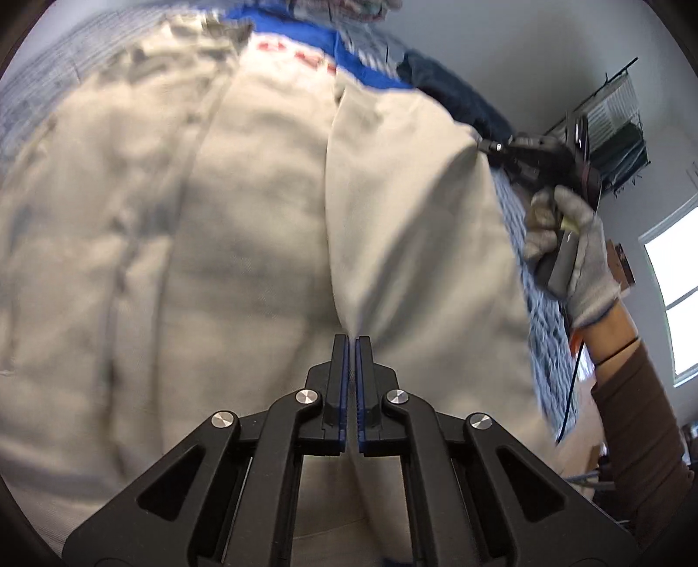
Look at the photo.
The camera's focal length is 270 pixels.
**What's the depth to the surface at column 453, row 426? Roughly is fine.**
7 cm.

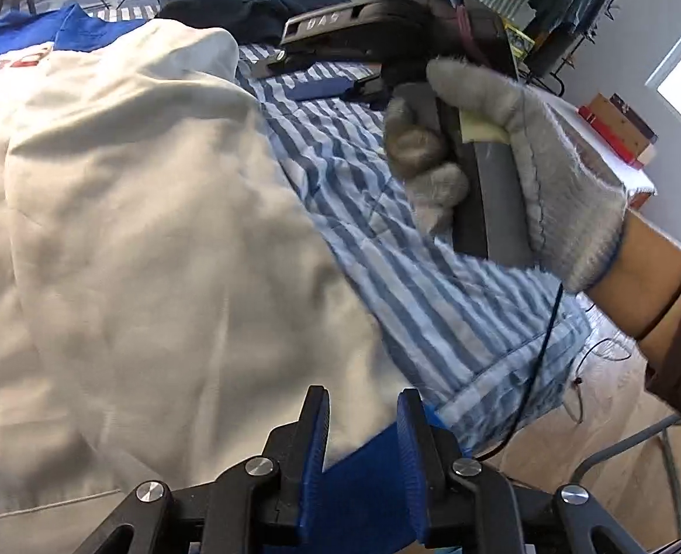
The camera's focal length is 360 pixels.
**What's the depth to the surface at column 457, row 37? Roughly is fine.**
12 cm.

